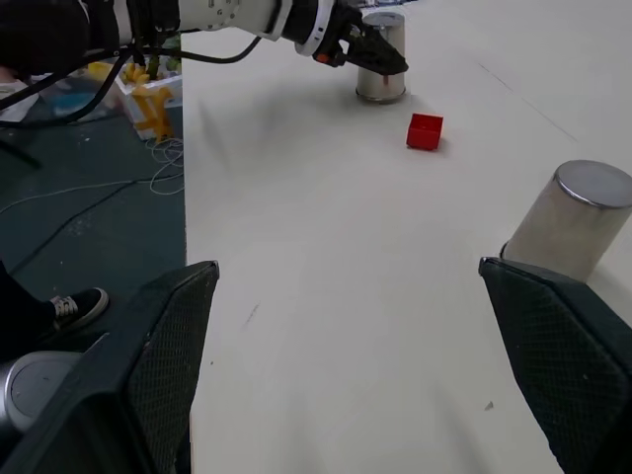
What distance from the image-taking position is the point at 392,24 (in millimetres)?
385

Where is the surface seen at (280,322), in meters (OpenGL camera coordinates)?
(-0.019, -0.055, -0.251)

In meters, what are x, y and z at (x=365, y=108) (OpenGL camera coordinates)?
(0.060, 0.139, -0.422)

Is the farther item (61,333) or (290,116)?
(61,333)

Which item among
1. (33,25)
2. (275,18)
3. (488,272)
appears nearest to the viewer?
(488,272)

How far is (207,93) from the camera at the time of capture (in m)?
0.465

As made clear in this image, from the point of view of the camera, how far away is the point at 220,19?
0.334m

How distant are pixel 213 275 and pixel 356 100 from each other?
377 millimetres

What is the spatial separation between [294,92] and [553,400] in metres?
0.433

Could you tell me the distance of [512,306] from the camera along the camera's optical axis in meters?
0.089

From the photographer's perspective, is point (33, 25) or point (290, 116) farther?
point (290, 116)

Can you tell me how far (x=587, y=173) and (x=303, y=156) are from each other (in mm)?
226

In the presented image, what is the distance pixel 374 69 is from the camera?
39.3cm

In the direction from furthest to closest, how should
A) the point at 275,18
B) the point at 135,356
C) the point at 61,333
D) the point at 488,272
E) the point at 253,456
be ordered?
the point at 61,333
the point at 275,18
the point at 253,456
the point at 488,272
the point at 135,356

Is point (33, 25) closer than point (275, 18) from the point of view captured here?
Yes

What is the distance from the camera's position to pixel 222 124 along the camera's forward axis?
416 millimetres

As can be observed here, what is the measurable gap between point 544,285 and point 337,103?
390 mm

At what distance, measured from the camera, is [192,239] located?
306 millimetres

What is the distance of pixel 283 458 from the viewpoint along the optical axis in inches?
7.78

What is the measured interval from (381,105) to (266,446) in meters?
0.353

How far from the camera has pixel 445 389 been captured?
21.5 cm

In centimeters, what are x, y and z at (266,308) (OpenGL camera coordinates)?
(-3.0, -4.8, -25.8)

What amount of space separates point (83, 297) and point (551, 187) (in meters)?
1.202
